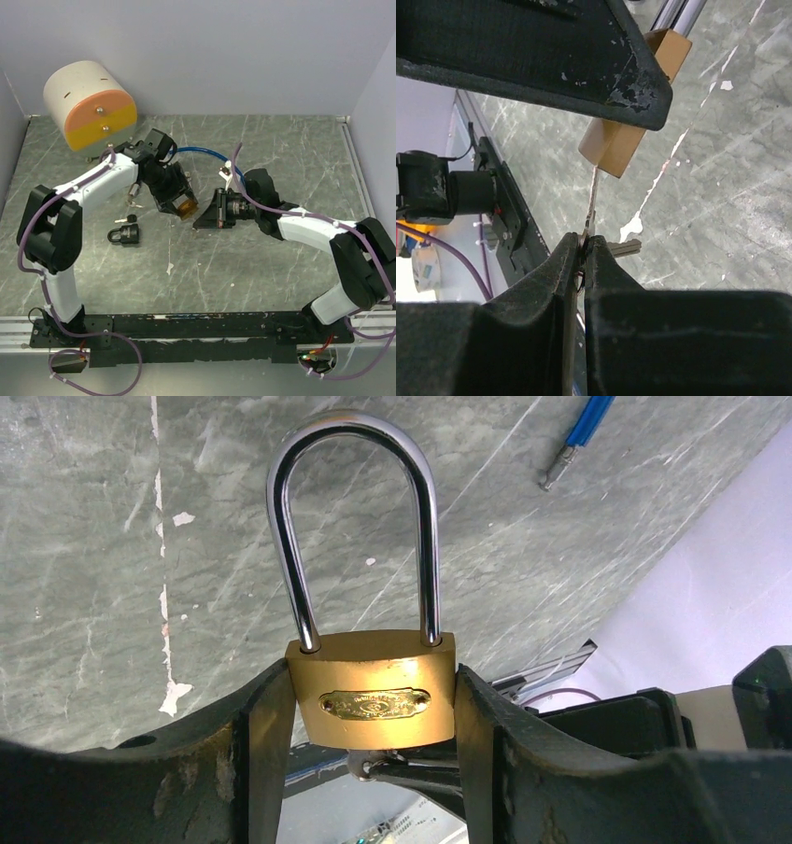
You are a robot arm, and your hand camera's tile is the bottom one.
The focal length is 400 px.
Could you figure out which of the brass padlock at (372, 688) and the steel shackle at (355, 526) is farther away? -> the steel shackle
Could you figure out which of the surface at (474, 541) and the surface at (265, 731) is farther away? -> the surface at (474, 541)
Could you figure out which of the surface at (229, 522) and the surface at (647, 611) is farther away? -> the surface at (647, 611)
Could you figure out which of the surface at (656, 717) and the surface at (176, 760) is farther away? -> the surface at (656, 717)
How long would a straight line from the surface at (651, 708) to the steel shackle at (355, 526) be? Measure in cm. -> 16.9 centimeters
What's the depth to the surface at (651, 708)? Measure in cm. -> 15.7 centimeters
